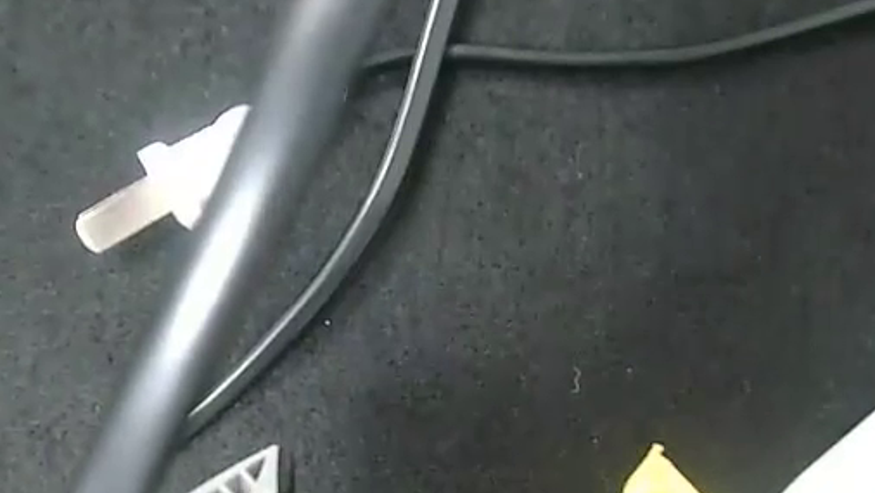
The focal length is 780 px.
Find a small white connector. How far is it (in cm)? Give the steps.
Location: (185, 168)
Opposite edges: (113, 246), (242, 106)
Apparent size = √((242 - 113)² + (246 - 106)²) = 190 px
Physical size ≈ 3.2 cm
Distance = focal length · physical size / apparent size = 780 · 3.2 / 190 = 13.1 cm
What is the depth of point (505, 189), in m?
0.144
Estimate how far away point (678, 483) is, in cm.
11.6
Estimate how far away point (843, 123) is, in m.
0.140
